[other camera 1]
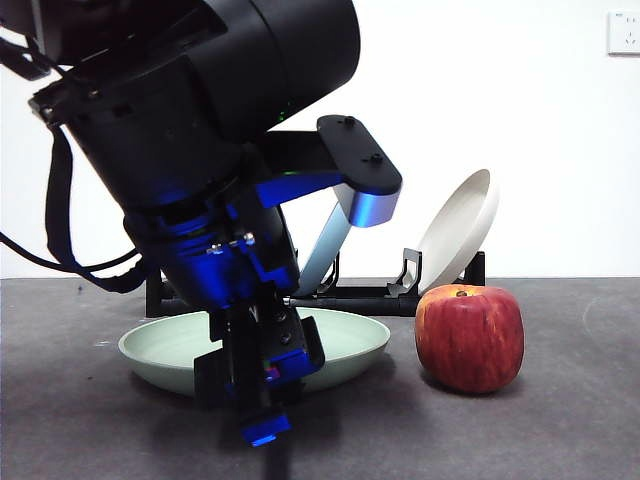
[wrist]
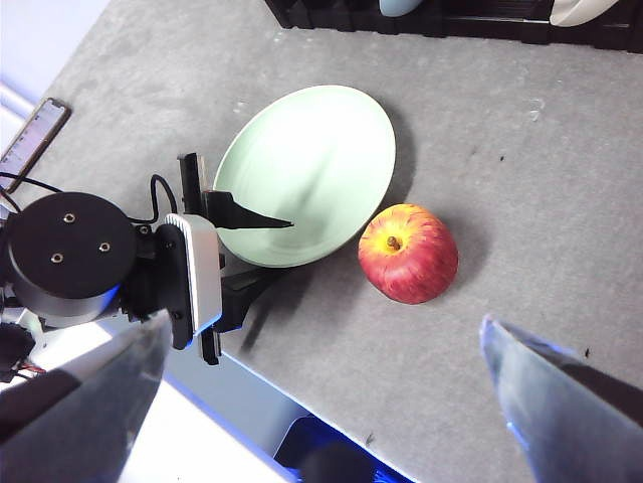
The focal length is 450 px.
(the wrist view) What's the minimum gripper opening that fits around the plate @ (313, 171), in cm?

20.1

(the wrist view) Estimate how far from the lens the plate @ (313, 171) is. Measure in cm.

46.6

